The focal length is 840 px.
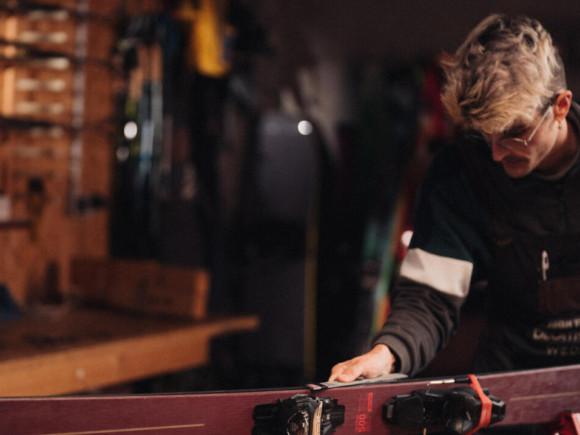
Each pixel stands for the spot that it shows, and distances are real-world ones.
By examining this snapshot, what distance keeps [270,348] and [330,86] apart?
5.43ft

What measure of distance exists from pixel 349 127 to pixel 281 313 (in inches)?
43.7

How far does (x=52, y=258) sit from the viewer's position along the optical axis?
370 cm

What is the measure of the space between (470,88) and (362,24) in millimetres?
3608

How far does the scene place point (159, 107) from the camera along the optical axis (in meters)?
3.85

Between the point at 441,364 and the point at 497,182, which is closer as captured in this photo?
the point at 497,182

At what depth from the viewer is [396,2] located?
16.3 feet

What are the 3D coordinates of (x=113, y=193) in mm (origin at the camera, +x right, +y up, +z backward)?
(-848, 117, -3983)

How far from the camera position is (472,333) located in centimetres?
323

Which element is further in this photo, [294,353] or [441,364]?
[294,353]

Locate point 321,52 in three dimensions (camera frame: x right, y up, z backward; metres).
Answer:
(0.19, 1.00, -5.13)

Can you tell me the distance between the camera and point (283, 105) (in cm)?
483

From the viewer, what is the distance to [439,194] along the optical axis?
183 cm

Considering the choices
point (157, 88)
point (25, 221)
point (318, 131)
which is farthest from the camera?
point (318, 131)

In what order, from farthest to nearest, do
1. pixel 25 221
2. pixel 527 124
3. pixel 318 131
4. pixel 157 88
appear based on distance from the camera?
pixel 318 131 > pixel 157 88 > pixel 25 221 > pixel 527 124

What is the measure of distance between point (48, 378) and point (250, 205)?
1845mm

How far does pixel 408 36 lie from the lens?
494cm

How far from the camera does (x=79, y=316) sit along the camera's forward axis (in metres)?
3.33

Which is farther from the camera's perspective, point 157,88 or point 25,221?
point 157,88

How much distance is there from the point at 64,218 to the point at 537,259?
247cm

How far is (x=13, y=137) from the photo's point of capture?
3.43 meters

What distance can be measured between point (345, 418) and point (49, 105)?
2.24 meters

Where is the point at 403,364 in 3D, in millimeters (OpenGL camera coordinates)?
(216, -284, -1644)
